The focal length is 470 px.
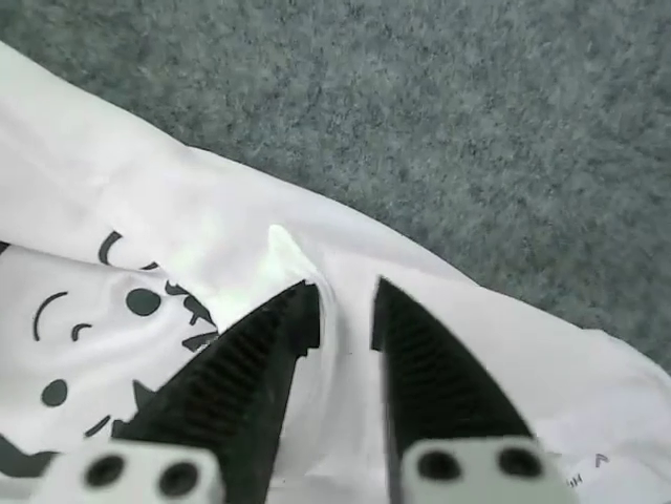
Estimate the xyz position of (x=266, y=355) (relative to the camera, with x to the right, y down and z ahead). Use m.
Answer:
(-0.014, 0.024, 0.104)

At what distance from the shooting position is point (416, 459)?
7.5 centimetres

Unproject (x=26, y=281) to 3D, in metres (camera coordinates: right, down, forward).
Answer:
(-0.097, 0.012, 0.152)

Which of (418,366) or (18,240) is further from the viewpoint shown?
(18,240)

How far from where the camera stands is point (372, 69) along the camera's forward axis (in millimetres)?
149

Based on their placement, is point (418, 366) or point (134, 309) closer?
point (418, 366)

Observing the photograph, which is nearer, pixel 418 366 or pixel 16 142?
pixel 418 366

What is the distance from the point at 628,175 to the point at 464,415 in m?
0.117

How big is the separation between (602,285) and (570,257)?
16 mm

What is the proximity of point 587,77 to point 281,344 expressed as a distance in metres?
0.128

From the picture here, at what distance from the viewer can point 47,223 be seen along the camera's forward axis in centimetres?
14.6

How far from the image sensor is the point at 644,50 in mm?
151

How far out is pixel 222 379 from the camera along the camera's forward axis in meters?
0.096

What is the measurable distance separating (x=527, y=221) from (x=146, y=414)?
130mm

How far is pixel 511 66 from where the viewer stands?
0.150 m

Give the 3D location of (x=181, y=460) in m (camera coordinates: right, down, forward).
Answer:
(-0.023, 0.034, 0.076)

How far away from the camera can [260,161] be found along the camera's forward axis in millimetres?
153

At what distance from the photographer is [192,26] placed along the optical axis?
0.145 m

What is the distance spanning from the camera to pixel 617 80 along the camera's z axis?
0.152 metres

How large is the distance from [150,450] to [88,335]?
0.296 ft

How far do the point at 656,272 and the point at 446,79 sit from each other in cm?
10.0
